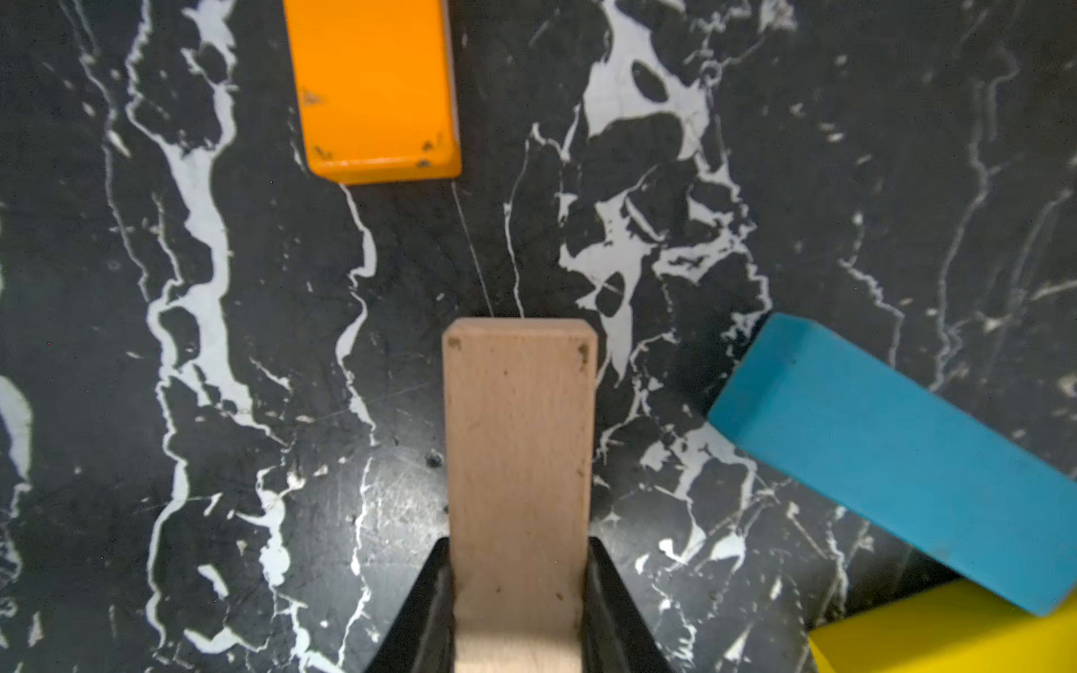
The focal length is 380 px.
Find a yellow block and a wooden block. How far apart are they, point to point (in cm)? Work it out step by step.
Yellow block: pixel (372, 50), depth ≈ 6.7 cm
Wooden block: pixel (518, 365), depth ≈ 6.9 cm
Difference in the image plane ≈ 5.9 cm
Depth difference = 6.9 − 6.7 = 0.2 cm
Straight-line distance = √(difference in the image plane² + depth difference²) = √(5.9² + 0.2²) = 5.9 cm
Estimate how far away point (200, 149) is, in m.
0.09
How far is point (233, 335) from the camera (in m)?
0.09
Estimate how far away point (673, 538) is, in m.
0.10
